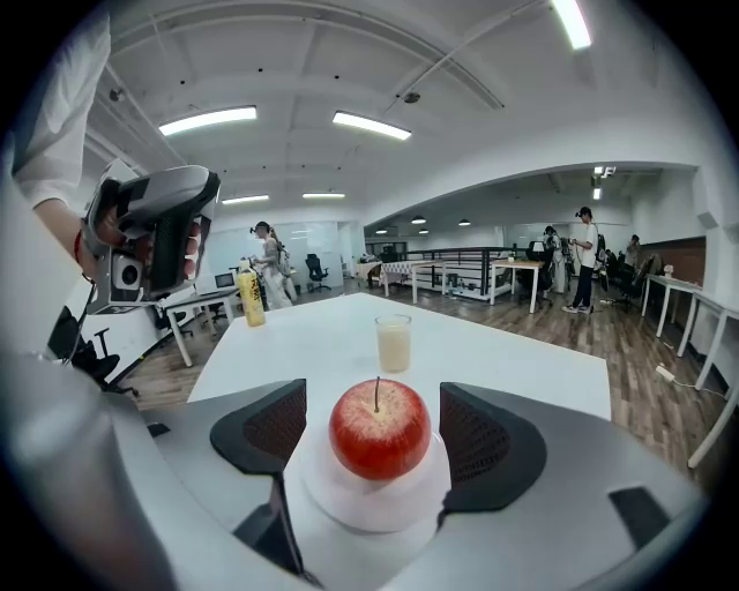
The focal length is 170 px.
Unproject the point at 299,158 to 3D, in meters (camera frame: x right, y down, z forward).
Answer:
(-1.775, -3.481, 3.505)

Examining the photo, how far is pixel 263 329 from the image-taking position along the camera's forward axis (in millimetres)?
488

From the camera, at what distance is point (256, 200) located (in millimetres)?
4323

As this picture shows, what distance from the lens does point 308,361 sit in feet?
1.024

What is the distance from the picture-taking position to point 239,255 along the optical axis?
4415mm

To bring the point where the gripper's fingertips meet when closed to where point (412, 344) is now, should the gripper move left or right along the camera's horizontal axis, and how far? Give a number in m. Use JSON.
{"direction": "right", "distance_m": 0.096}

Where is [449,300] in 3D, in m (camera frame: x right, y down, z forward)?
(1.604, 0.079, 3.311)

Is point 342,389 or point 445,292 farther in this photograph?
point 445,292

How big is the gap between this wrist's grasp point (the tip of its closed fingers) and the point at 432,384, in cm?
17.1

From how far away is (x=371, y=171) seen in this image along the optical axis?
467.3cm

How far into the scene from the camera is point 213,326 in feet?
7.795

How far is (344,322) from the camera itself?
51.2 cm

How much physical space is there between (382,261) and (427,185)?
2148mm

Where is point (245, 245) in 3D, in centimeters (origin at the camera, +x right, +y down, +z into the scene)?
(-375.3, -155.2, 444.5)

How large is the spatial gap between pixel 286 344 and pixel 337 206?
6061 mm

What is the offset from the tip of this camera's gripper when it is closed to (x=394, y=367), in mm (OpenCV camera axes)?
(45, 59, 154)

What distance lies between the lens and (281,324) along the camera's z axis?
52.0cm

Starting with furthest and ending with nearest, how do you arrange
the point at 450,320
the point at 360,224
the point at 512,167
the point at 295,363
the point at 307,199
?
the point at 360,224
the point at 307,199
the point at 512,167
the point at 450,320
the point at 295,363

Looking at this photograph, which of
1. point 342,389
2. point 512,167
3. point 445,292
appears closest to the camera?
point 342,389

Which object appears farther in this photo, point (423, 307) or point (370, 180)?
point (370, 180)

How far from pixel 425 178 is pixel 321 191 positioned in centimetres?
343.9

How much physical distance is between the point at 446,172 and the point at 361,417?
419.9 centimetres

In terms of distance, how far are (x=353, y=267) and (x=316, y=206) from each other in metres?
2.449

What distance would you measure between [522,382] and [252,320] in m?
0.688

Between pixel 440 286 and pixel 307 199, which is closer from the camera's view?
pixel 440 286

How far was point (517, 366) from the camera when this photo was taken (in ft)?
0.732

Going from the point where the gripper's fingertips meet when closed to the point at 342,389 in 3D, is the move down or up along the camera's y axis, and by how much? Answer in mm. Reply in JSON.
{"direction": "down", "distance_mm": 83}
